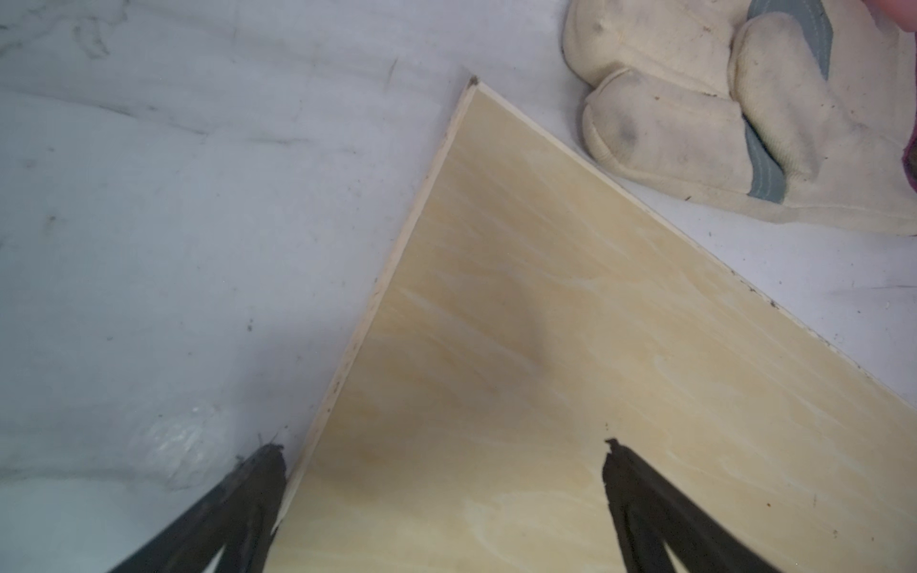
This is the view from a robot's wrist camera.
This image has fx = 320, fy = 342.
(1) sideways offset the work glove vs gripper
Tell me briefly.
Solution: From here, 12.8 centimeters right.
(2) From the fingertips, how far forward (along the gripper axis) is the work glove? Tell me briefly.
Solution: Approx. 9.2 centimeters.
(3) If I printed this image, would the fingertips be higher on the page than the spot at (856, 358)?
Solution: No.
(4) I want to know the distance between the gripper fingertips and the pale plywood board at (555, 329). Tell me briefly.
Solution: Around 5.9 centimeters, I'd say.
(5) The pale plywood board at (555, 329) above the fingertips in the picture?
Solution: Yes.
